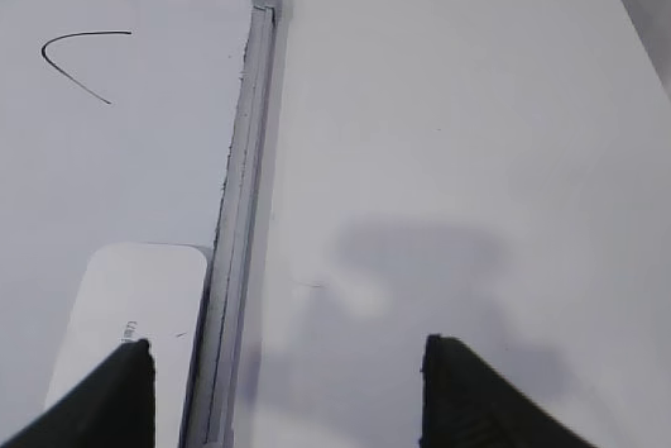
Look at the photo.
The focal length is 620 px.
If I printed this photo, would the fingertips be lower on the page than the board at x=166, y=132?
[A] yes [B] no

[A] yes

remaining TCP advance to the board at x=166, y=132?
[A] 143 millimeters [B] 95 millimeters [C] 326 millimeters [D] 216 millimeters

[C] 326 millimeters

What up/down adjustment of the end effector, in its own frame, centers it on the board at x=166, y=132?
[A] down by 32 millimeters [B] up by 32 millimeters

[A] down by 32 millimeters

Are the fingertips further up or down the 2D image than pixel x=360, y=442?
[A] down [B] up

[B] up

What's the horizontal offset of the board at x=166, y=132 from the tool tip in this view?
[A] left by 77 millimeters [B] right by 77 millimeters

[A] left by 77 millimeters

